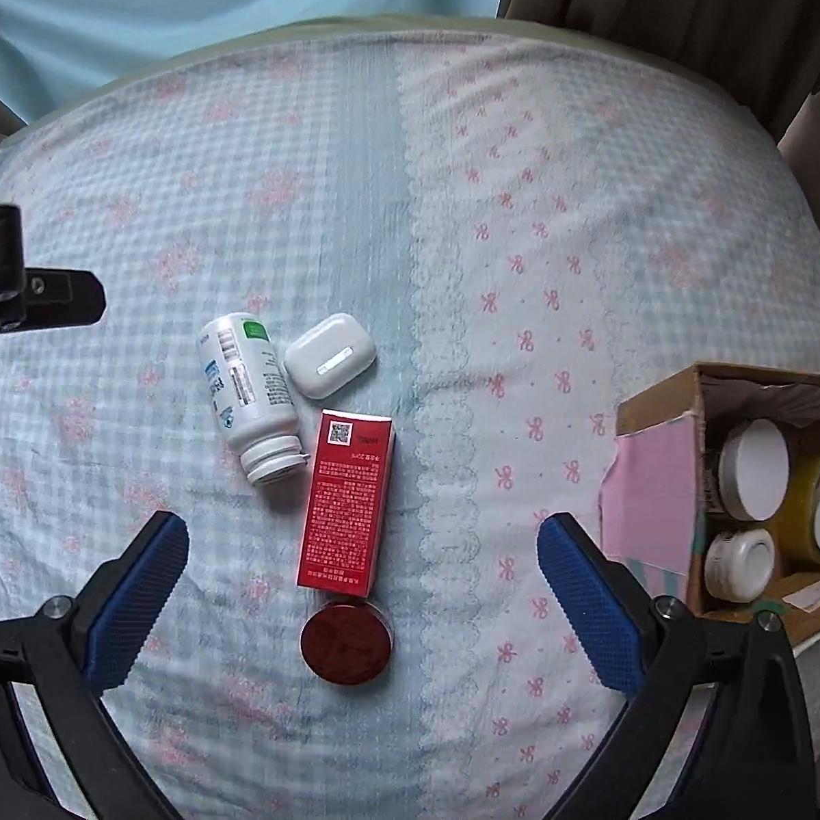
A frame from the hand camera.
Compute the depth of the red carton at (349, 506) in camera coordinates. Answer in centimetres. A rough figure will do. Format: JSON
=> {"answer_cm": 23}
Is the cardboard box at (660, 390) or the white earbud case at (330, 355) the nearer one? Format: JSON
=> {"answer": "cardboard box"}
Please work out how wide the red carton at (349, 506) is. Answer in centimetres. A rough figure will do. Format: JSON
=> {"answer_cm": 4}
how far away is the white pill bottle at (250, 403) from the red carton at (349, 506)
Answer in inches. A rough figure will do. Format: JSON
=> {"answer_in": 3}
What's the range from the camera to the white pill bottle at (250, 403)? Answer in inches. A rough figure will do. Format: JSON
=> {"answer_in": 10}
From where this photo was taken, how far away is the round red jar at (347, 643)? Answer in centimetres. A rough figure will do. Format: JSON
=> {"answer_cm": 21}
